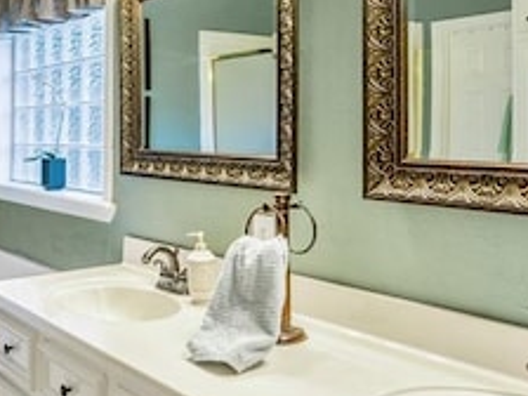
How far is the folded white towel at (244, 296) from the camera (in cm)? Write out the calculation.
Edges: (278, 236), (223, 368)
Physical size ≈ 29.7 cm
Apparent size = √((278 − 223)² + (368 − 236)²) = 143 px
Focal length ≈ 640 px
Distance = focal length × physical size / apparent size = 640 × 29.7 / 143 = 132.9 cm
